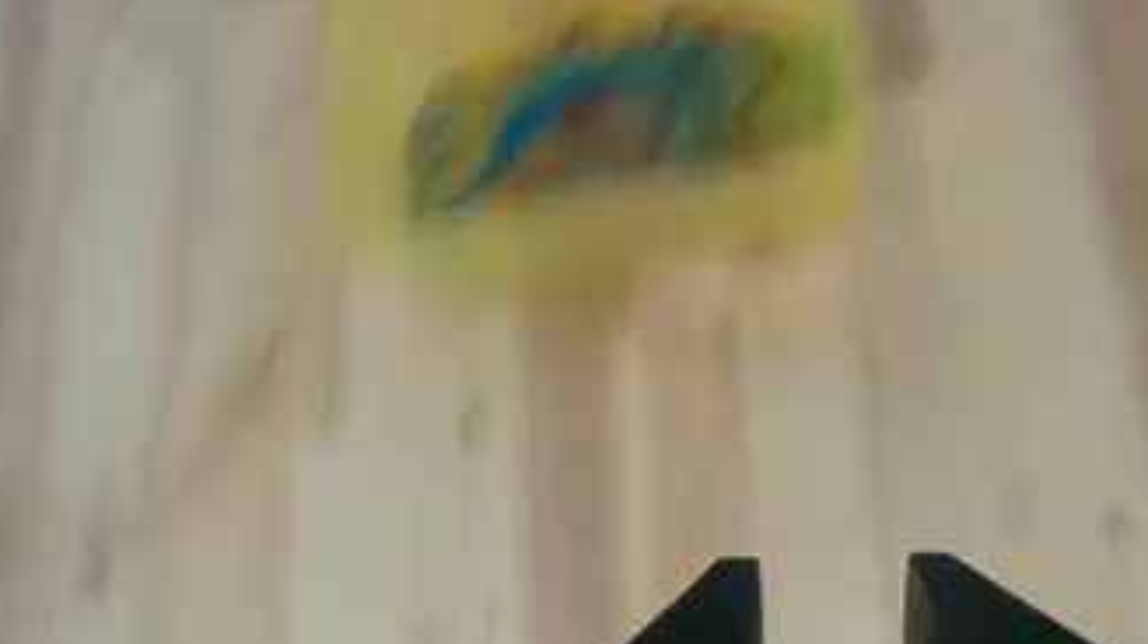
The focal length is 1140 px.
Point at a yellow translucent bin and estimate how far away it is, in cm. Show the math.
Position in the image: (596, 50)
Opposite edges: (333, 126), (850, 39)
Size in the image = sqrt((850 - 333)**2 + (126 - 39)**2) = 524 px
Physical size ~ 20.0 cm
Depth = focal length * physical size / size in the image = 1140 * 20.0 / 524 = 43.5 cm
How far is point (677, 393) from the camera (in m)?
0.414
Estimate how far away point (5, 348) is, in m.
0.469
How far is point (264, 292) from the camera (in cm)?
45.7
